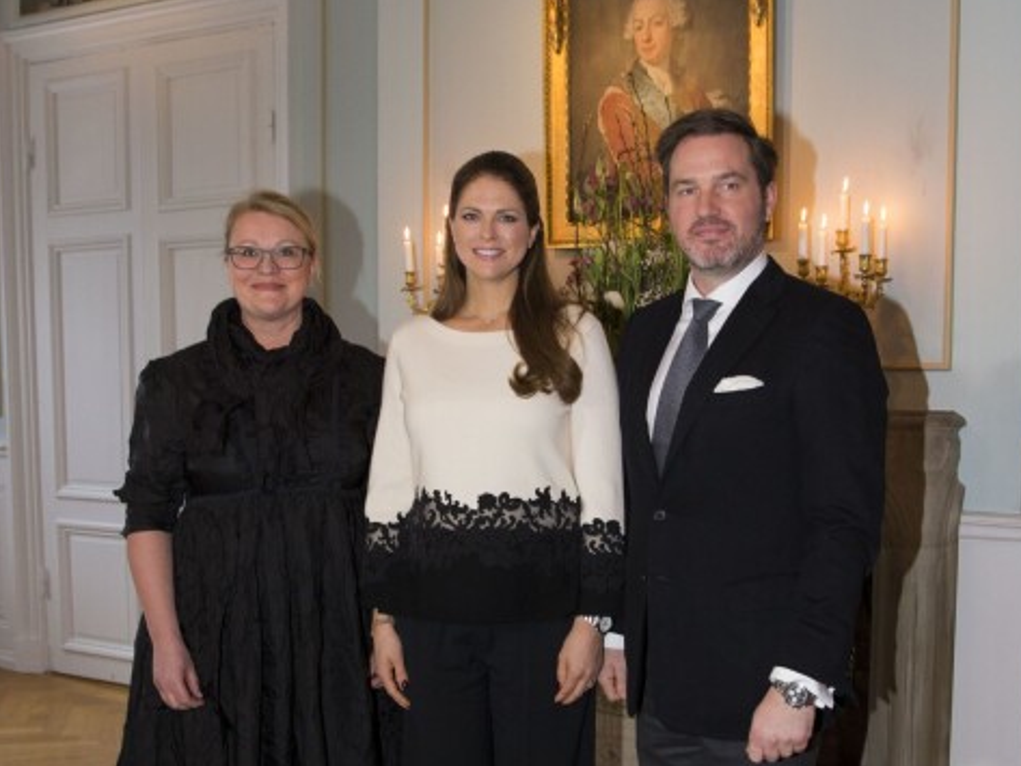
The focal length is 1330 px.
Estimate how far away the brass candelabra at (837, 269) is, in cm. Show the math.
Opposite edges: (796, 268), (888, 268)
True span ~ 22.8 cm
Span in pixels = 888 - 796 = 92 px
Distance = focal length * true span / span in pixels = 1330 * 22.8 / 92 = 329.6 cm
